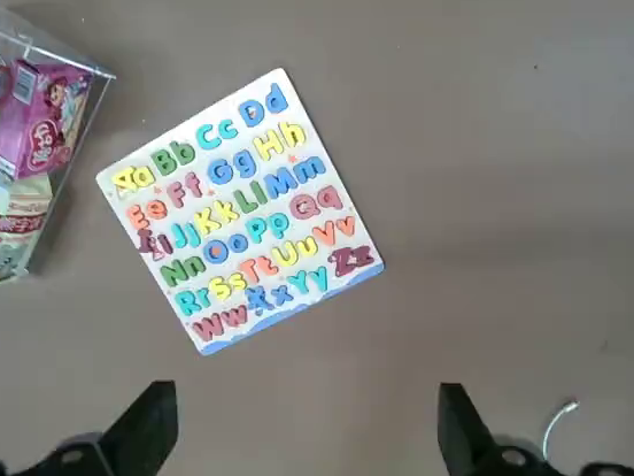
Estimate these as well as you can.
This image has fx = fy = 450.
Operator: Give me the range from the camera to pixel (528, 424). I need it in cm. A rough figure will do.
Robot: Pixel (528, 424) sits 65 cm from the camera.
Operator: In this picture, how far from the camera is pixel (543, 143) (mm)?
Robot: From the viewpoint of this photo, pixel (543, 143) is 573 mm away.
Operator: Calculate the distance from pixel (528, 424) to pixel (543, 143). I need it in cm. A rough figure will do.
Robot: The real-world distance between pixel (528, 424) and pixel (543, 143) is approximately 41 cm.
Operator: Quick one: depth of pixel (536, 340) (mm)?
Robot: Pixel (536, 340) sits 623 mm from the camera.
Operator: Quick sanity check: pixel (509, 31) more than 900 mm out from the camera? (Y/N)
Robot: N
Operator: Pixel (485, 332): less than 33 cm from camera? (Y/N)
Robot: N
